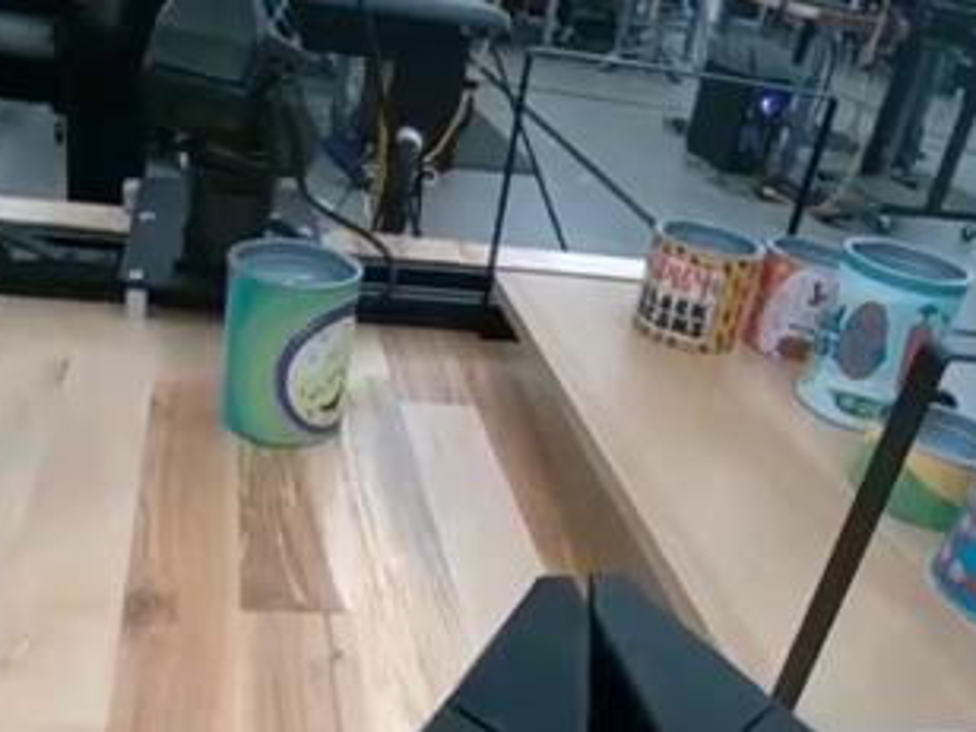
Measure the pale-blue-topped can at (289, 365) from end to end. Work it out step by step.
True span ≈ 10.8 cm
Opposite edges: (285, 446), (297, 240)
Span in the image = √((297 - 285)² + (446 - 240)²) = 206 px
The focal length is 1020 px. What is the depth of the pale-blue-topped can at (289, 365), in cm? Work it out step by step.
Distance = focal length · true span / span in the image = 1020 · 10.8 / 206 = 53.5 cm
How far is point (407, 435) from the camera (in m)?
0.544
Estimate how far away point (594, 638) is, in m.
0.087
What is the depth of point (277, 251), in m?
0.524
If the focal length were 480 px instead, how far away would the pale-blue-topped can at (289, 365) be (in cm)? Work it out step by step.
Distance = focal length · true span / span in the image = 480 · 10.8 / 206 = 25.2 cm
